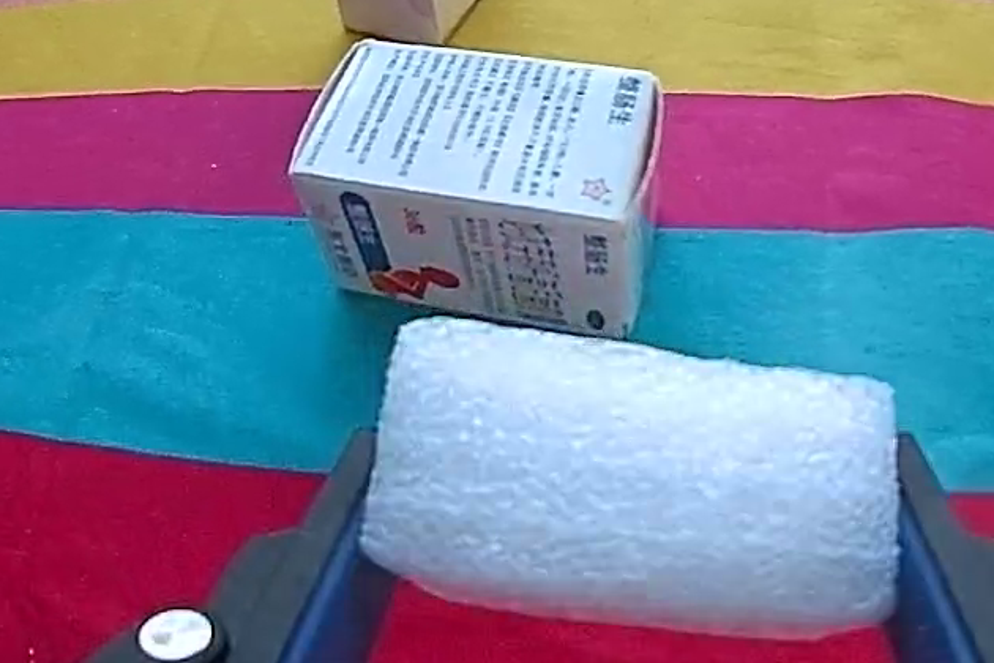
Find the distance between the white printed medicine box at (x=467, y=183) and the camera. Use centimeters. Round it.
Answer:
17
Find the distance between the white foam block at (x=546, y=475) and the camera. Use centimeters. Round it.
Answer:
10
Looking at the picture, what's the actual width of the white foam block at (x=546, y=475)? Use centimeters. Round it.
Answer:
3
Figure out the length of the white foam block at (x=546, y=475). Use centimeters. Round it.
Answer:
5
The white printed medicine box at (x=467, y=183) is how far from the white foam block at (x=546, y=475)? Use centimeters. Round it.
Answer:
8
